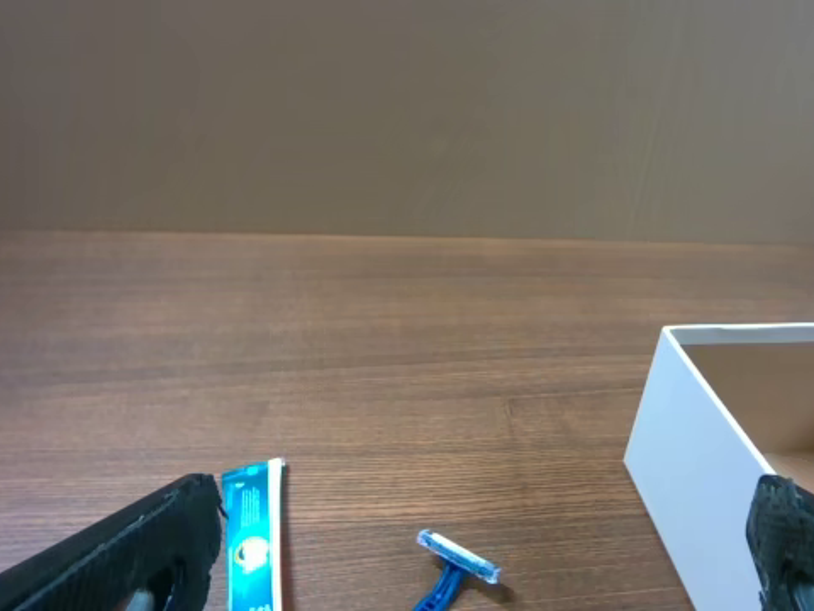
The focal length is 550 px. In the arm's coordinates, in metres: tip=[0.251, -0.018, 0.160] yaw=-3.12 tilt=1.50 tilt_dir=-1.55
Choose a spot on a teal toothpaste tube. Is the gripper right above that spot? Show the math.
Teal toothpaste tube: pixel (251, 482)
Spot straight below the gripper: below the image
Offset right in the image: about -0.115 m
Offset up in the image: about 0.145 m
Image right, in the arm's axes = (cos(yaw), sin(yaw)) = (cos(-3.12), sin(-3.12)) = (-1.000, -0.022)
Image up, in the arm's axes = (-sin(yaw), cos(yaw)) = (0.022, -1.000)
Move = offset right * image right + offset up * image up = -0.115 * (-1.000, -0.022) + 0.145 * (0.022, -1.000) = (0.118, -0.142) m
New position = tip + move = (0.251, -0.018) + (0.118, -0.142) = (0.369, -0.160) m
Distance to move = sqrt(0.118^2 + (-0.142)^2) = 0.185 m
Lined up (within 0.02 m)? 0.185 >= 0.02, so no
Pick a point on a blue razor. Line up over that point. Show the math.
Blue razor: pixel (465, 562)
Spot straight below the gripper: below the image
Offset right in the image: about 0.002 m
Offset up in the image: about 0.099 m
Image right, in the arm's axes = (cos(yaw), sin(yaw)) = (cos(-3.12), sin(-3.12)) = (-1.000, -0.022)
Image up, in the arm's axes = (-sin(yaw), cos(yaw)) = (0.022, -1.000)
Move = offset right * image right + offset up * image up = 0.002 * (-1.000, -0.022) + 0.099 * (0.022, -1.000) = (0.000, -0.099) m
New position = tip + move = (0.251, -0.018) + (0.000, -0.099) = (0.251, -0.117) m
Distance to move = sqrt(0.000^2 + (-0.099)^2) = 0.099 m
Lined up before moving (within 0.02 m)? 0.099 >= 0.02, so no
